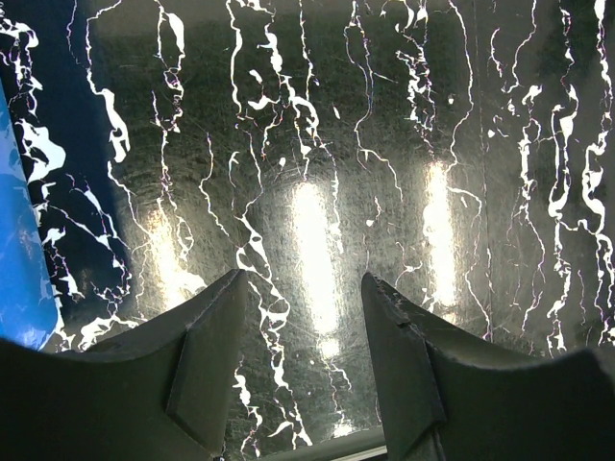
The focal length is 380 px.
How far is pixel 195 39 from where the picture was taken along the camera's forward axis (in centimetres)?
27.6

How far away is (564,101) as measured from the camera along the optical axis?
342 mm

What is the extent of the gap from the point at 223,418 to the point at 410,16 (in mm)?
321

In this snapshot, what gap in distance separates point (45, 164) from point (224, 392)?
24.6cm

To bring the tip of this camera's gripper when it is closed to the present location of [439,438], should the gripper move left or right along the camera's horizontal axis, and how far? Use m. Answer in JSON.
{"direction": "right", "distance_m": 0.026}

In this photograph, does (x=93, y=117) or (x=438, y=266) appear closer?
(x=93, y=117)

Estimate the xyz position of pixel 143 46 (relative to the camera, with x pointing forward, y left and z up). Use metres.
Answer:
(0.270, 0.120, 0.136)

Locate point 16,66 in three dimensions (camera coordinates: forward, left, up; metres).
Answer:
(0.257, 0.202, 0.116)

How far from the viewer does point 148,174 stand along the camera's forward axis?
0.929ft

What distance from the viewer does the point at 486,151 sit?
33.4 cm

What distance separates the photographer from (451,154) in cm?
32.8

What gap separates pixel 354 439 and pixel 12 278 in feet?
1.01

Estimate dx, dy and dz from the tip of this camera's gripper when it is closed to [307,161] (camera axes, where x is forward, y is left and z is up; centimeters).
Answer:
(15.6, 0.0, 7.8)

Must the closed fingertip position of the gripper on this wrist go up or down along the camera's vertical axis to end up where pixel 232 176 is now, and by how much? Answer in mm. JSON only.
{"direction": "up", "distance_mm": 65}

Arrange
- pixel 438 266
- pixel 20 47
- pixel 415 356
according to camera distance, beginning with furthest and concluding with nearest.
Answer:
pixel 438 266 > pixel 20 47 > pixel 415 356

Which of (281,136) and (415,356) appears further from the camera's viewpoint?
(281,136)

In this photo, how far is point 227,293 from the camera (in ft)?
0.38

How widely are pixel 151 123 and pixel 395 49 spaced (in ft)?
0.67

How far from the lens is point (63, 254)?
280mm

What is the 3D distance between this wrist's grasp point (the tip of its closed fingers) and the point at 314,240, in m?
0.17

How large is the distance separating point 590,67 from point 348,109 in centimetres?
23.6

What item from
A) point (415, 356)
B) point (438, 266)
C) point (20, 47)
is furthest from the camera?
point (438, 266)

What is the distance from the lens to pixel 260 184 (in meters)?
0.30

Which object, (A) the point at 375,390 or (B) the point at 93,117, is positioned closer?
(B) the point at 93,117

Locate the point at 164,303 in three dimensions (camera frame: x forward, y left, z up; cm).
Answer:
(30.0, 11.6, -5.5)

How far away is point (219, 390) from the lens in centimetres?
11.0

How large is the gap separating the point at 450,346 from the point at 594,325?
41.6 centimetres
